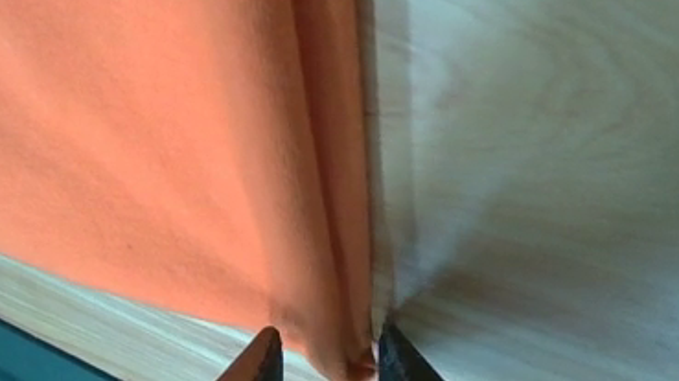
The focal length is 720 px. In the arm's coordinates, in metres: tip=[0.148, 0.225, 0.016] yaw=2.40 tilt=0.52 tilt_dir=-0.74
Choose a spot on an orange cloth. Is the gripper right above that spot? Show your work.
Orange cloth: pixel (61, 30)
Spot straight below the gripper: (332, 346)
Error right in the image: about -0.056 m
Error up in the image: about 0.056 m
Image right, in the arm's axes = (cos(yaw), sin(yaw)) = (cos(2.40), sin(2.40)) = (-0.737, 0.675)
Image up, in the arm's axes = (-sin(yaw), cos(yaw)) = (-0.675, -0.737)
Move = error right * image right + error up * image up = -0.056 * (-0.737, 0.675) + 0.056 * (-0.675, -0.737) = (0.003, -0.079) m
Target = tip + move = (0.148, 0.225) + (0.003, -0.079) = (0.151, 0.146) m
Distance to move = sqrt(0.003^2 + (-0.079)^2) = 0.079 m
Lined up (within 0.02 m)? 0.079 >= 0.02, so no
